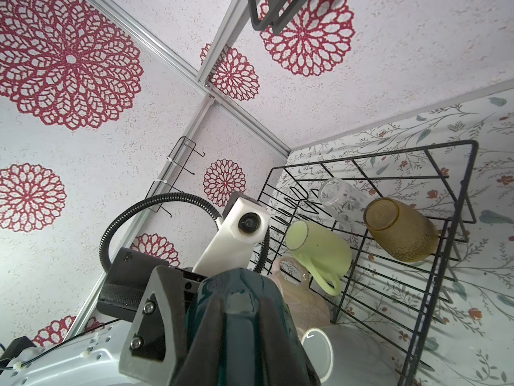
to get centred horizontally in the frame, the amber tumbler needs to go left.
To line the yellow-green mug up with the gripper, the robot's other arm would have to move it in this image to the left.
